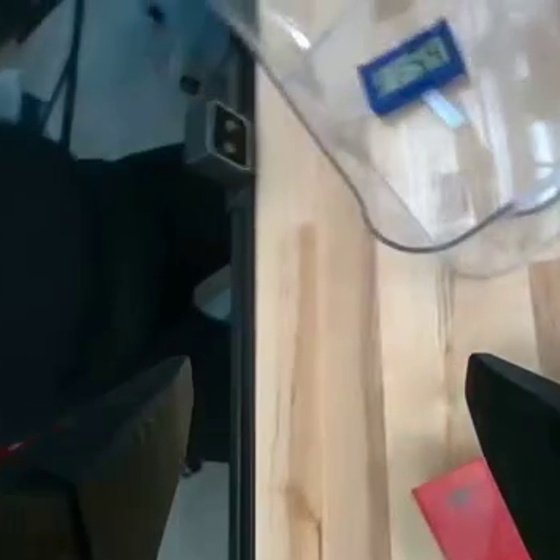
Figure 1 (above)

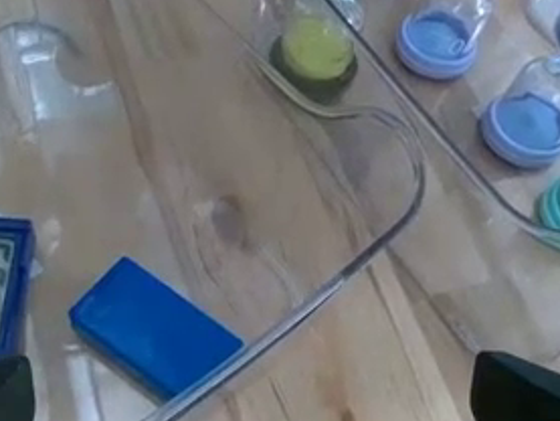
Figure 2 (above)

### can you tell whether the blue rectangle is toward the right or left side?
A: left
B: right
A

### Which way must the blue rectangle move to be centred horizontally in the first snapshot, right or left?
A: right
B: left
B

